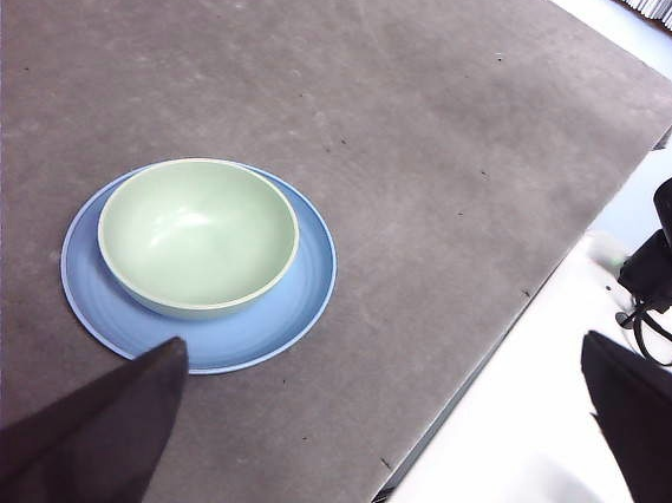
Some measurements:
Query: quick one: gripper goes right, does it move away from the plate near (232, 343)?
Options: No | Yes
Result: Yes
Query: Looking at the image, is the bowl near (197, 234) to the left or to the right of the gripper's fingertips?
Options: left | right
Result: left
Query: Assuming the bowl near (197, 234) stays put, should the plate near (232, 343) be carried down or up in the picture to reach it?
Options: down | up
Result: up
